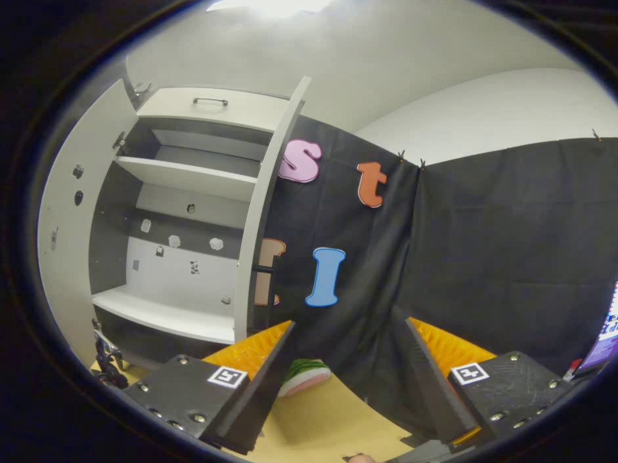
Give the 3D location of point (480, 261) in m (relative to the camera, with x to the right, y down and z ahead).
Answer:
(0.682, 0.137, 0.631)

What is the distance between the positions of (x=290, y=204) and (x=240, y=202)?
0.712 ft

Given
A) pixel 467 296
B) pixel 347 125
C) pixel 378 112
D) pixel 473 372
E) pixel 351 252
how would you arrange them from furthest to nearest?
pixel 347 125 > pixel 378 112 > pixel 351 252 > pixel 467 296 > pixel 473 372

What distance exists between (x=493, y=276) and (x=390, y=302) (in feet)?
1.795

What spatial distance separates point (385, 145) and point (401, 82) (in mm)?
713

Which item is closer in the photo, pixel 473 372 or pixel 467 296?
pixel 473 372

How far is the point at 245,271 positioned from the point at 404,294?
3.071 feet

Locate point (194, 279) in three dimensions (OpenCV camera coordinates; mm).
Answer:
(-428, 189, 673)

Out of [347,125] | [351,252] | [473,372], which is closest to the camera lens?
[473,372]

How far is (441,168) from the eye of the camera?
931 mm

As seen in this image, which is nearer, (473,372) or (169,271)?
(473,372)

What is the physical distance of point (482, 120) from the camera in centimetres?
80.1

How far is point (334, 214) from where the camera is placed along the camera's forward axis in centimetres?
91.0

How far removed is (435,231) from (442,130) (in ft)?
2.913

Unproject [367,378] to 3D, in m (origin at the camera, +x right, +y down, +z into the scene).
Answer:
(0.309, 1.046, 0.971)

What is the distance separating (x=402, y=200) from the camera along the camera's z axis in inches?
39.89

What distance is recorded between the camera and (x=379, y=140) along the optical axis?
1713 millimetres

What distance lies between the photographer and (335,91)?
1589mm

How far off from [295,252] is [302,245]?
46 millimetres

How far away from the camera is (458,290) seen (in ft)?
2.248

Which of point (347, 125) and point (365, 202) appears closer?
point (365, 202)

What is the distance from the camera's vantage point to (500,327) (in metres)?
0.456

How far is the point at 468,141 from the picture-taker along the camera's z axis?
34.92 inches
